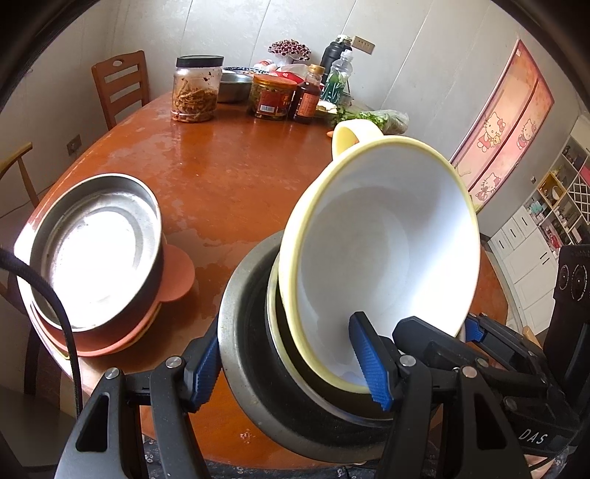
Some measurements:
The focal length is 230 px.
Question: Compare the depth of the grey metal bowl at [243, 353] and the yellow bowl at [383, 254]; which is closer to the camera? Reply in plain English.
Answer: Closer: the grey metal bowl

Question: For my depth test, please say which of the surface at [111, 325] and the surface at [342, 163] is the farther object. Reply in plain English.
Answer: I think the surface at [111, 325].

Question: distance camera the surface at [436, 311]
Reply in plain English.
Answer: Maybe 11.0 cm.

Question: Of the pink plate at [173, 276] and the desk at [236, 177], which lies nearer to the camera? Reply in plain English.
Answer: The pink plate, I think.

